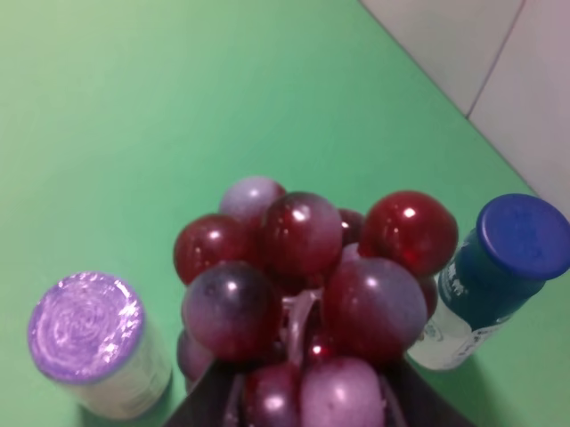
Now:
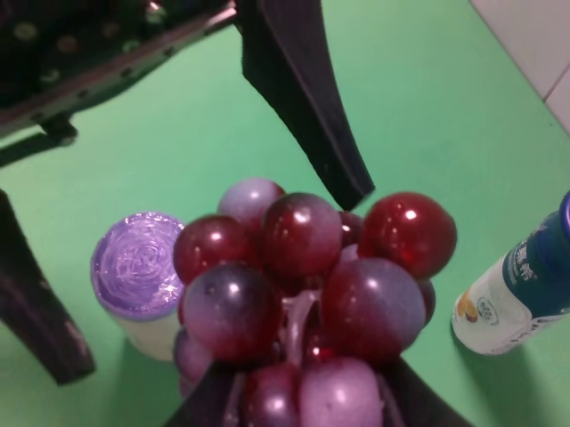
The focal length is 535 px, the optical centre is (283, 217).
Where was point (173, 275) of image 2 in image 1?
[112, 334]
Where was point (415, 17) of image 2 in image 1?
[338, 51]
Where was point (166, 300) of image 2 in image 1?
[107, 360]
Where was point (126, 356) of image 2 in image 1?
[80, 420]
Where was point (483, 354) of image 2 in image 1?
[437, 370]
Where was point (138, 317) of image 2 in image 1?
[80, 381]
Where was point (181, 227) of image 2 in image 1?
[118, 283]
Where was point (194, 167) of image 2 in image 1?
[135, 218]
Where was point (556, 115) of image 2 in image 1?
[480, 130]
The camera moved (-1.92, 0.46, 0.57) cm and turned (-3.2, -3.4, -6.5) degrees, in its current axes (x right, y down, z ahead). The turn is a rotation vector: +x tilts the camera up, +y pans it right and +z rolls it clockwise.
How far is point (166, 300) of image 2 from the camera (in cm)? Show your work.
Match in image 1: (107, 360)
Lens distortion: small
With the camera's turn undone = (107, 360) rotated by (3.2, 3.4, 6.5) degrees = (131, 308)
Shift in x = 131 - 166 = -35 px
Pixels from centre = 131 - 283 = -152 px
Depth = (focal length * move right - pixels from centre * move ahead) / shift = (535 * (-1.92) - (-152) * 0.57) / (-35) = (-1027.2 - (-86.64)) / (-35) = -940.56 / (-35) = 26.9 cm
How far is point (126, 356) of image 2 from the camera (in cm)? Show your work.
Match in image 1: (80, 420)
Lens distortion: small
With the camera's turn undone = (80, 420) rotated by (3.2, 3.4, 6.5) degrees = (100, 361)
Shift in x = 100 - 126 = -26 px
Pixels from centre = 100 - 283 = -183 px
Depth = (focal length * move right - pixels from centre * move ahead) / shift = (535 * (-1.92) - (-183) * 0.57) / (-26) = (-1027.2 - (-104.31)) / (-26) = -922.89 / (-26) = 35.5 cm
